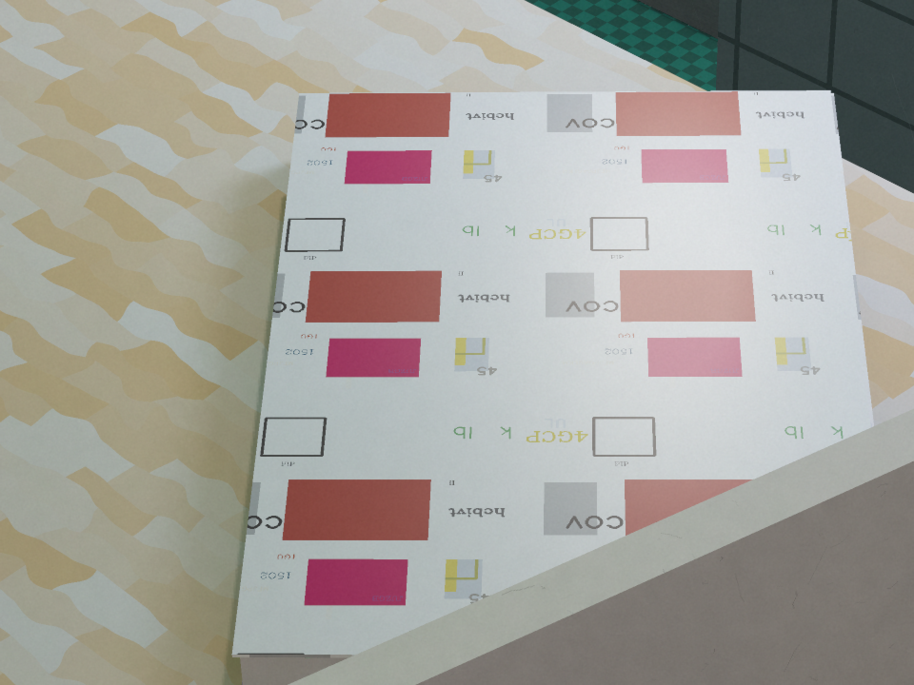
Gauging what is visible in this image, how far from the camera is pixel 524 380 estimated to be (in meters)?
0.773

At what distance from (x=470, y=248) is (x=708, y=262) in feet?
0.215

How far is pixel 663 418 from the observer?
2.492 feet

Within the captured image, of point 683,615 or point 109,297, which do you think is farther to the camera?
point 109,297

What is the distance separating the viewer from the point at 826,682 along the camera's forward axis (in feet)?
2.056

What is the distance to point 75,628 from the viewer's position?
2.417ft

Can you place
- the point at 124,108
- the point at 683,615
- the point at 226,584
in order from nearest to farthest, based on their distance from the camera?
the point at 683,615 < the point at 226,584 < the point at 124,108

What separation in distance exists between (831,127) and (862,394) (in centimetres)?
11.8

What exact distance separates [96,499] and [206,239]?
4.43 inches

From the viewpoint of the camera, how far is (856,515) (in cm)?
59.9

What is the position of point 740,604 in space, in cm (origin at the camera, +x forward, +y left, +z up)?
(59.5, -5.7, -5.3)

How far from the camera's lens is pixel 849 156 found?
136.3cm

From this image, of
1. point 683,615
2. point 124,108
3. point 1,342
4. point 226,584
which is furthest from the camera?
point 124,108

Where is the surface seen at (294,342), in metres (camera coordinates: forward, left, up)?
(0.787, 0.043, 0.000)

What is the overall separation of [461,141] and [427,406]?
11.7cm

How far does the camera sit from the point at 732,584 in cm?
59.0

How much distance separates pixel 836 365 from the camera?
0.774m

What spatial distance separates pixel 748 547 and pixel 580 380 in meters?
0.191

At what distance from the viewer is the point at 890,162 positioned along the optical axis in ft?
4.416

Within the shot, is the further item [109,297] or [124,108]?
[124,108]

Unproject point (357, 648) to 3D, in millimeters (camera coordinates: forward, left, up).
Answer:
(699, 24, -72)

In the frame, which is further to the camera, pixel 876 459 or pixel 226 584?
pixel 226 584

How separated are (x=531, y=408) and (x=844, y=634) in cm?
16.3
